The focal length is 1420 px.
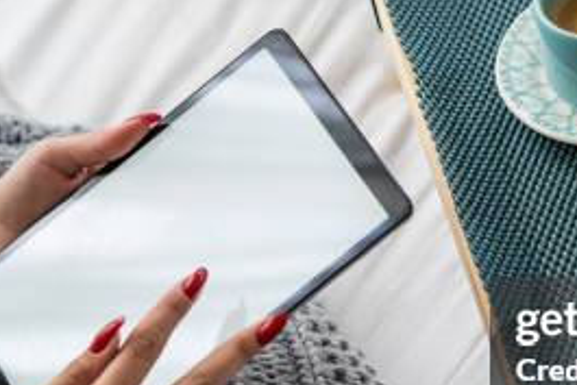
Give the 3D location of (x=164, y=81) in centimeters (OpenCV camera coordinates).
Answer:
(-10, -9, 118)

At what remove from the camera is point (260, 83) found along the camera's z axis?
2.96ft

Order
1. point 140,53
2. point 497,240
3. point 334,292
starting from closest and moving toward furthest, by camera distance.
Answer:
point 497,240, point 334,292, point 140,53

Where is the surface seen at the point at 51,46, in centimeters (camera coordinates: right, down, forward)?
(-20, -13, 124)

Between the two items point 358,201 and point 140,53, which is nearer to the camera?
point 358,201

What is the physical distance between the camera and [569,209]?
2.60ft

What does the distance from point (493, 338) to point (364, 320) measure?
248 mm

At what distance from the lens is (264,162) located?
88cm

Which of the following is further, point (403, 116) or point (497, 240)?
point (403, 116)

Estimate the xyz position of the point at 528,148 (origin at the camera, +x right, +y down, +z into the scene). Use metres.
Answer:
(0.14, -0.03, 0.84)

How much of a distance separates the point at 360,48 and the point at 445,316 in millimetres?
271

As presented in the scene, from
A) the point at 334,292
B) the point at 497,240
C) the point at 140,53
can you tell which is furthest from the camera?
the point at 140,53

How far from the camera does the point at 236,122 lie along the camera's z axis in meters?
0.90

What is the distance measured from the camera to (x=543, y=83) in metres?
0.85

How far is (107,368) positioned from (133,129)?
6.8 inches

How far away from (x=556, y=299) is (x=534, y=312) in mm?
14

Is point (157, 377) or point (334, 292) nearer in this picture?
point (157, 377)

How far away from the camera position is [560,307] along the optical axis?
2.47 ft

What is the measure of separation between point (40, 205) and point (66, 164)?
34mm

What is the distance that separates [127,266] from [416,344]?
221 mm

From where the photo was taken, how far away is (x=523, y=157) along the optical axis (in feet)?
2.73

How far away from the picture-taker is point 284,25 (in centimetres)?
119

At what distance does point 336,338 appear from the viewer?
0.89m
